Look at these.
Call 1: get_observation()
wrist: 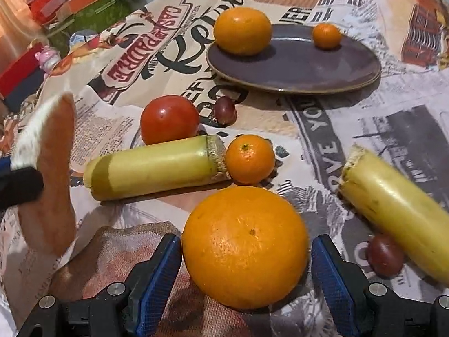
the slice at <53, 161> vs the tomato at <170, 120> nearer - the slice
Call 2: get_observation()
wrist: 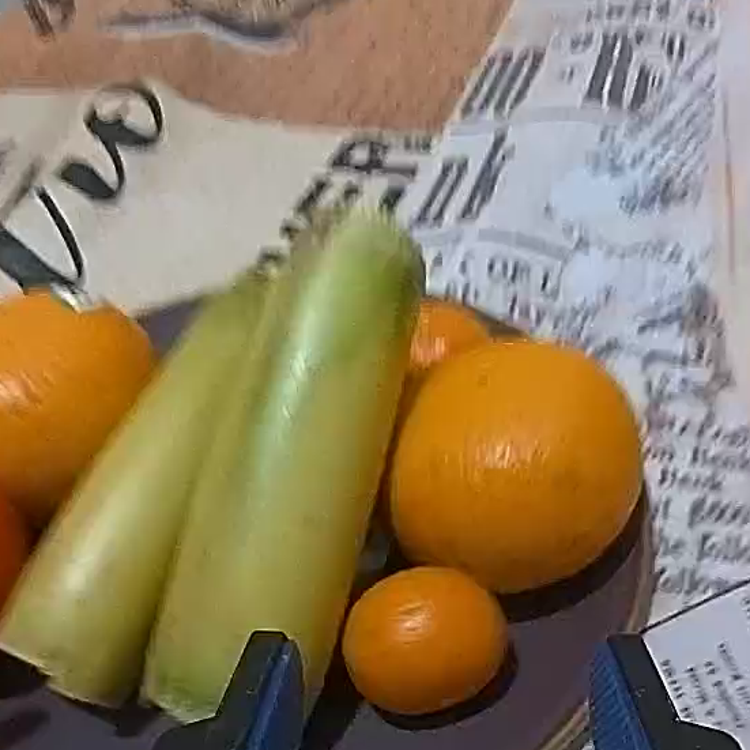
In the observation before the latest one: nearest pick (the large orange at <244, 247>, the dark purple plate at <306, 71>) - the large orange
